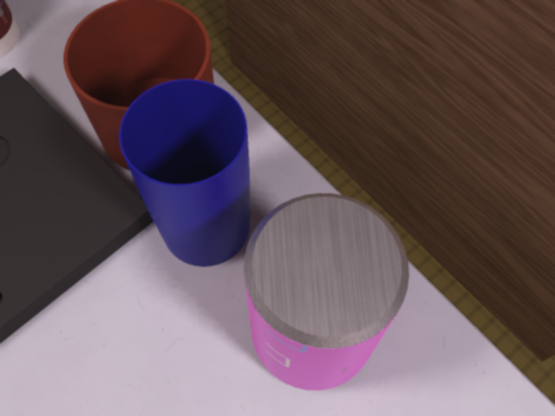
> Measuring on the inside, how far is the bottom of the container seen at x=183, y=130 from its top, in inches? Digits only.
4.2
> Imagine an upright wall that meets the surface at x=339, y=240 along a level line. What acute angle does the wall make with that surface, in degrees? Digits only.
90
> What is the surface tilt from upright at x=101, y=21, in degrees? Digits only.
1
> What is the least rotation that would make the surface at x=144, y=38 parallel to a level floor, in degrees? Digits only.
89
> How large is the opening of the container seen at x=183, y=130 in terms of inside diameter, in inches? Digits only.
2.4
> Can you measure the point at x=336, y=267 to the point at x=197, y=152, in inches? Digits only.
5.5
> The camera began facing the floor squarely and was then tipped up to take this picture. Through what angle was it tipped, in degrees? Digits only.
26
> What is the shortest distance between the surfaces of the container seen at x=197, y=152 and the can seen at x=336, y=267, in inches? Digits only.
1.1
